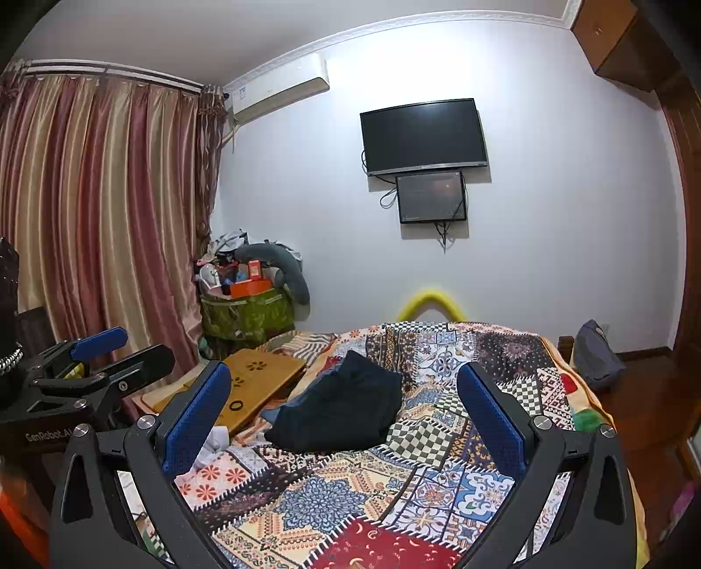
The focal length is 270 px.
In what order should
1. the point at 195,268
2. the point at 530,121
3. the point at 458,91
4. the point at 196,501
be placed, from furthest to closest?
the point at 195,268 → the point at 458,91 → the point at 530,121 → the point at 196,501

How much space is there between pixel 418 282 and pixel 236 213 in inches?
61.58

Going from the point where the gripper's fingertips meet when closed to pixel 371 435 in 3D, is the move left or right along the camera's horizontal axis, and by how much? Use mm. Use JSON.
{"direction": "right", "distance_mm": 52}

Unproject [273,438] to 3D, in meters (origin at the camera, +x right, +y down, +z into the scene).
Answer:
(-0.152, 0.328, 0.521)

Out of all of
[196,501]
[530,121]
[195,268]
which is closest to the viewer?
[196,501]

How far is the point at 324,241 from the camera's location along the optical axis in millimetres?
1842

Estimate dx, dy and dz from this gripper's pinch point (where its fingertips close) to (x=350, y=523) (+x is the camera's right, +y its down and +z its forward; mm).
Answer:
(8, 253, 114)

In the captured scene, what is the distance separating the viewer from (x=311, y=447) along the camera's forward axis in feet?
1.591

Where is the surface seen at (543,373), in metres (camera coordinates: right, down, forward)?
(0.538, 0.223, 0.552)

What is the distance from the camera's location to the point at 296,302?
2051 mm

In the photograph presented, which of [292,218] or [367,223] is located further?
[292,218]

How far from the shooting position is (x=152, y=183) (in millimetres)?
1468

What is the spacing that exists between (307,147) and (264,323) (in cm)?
125.7

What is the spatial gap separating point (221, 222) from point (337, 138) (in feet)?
4.073

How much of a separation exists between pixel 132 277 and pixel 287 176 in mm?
1296

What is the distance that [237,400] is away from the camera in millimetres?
746

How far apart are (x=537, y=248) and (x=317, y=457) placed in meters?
1.570

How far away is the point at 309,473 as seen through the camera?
398mm

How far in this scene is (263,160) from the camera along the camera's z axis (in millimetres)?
1900

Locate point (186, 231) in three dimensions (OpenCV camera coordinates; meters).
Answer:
(-1.196, -0.448, 1.800)

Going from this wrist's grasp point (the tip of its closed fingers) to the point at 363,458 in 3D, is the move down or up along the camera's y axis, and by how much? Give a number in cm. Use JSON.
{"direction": "down", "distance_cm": 25.2}

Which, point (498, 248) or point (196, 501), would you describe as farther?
point (498, 248)

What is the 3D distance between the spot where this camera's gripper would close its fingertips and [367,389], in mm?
601

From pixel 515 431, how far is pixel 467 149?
1.615 meters

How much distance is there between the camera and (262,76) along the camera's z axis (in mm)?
1608

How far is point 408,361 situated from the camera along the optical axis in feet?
2.707

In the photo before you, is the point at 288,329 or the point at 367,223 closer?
the point at 367,223
